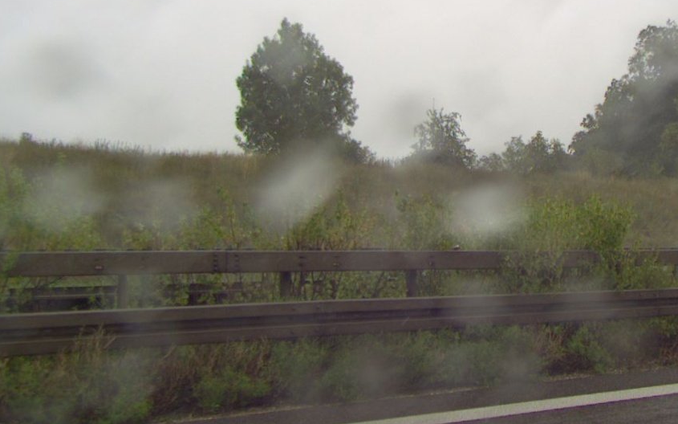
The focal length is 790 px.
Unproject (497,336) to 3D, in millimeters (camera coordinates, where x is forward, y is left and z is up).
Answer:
(7478, -1534, -1156)

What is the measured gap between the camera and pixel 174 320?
658 centimetres

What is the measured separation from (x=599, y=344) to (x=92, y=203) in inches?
1050

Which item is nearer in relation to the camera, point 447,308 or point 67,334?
point 67,334

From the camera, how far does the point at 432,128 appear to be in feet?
246

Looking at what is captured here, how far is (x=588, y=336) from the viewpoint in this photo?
7951 mm

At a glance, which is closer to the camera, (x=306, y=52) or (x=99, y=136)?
(x=99, y=136)

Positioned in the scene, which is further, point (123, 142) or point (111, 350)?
point (123, 142)

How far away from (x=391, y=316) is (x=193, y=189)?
2905 centimetres

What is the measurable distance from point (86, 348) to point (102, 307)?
1.12 metres

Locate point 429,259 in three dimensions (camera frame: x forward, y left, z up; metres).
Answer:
(7.72, -0.90, -0.45)

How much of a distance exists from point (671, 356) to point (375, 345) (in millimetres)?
3705

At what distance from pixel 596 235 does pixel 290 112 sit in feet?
150

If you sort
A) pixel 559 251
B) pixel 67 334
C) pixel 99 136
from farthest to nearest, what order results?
pixel 99 136 > pixel 559 251 > pixel 67 334

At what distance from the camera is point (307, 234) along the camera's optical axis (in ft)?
24.5

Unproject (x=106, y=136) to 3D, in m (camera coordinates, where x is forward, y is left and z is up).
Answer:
(37.78, 10.48, 3.31)

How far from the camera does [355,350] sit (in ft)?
22.9

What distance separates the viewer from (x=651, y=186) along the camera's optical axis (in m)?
48.7

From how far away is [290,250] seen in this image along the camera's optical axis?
7.18m

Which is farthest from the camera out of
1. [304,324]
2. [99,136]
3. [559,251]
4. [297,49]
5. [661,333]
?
[297,49]

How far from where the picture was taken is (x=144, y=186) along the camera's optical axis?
34.4 meters

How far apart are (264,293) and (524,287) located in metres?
2.64

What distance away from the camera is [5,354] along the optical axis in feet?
20.5
